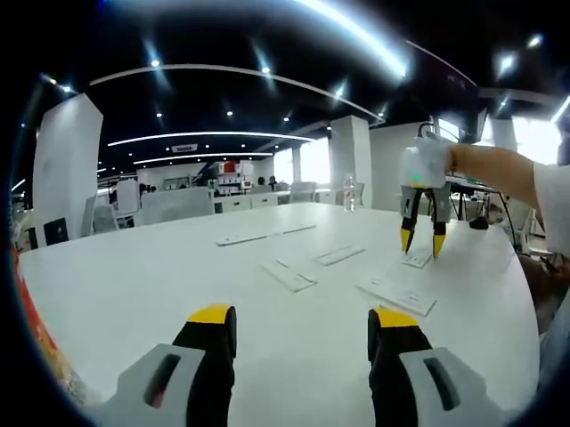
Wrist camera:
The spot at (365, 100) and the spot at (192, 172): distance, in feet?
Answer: 18.6
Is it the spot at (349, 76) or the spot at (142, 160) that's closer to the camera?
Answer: spot at (349, 76)
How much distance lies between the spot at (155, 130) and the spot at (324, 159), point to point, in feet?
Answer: 16.2
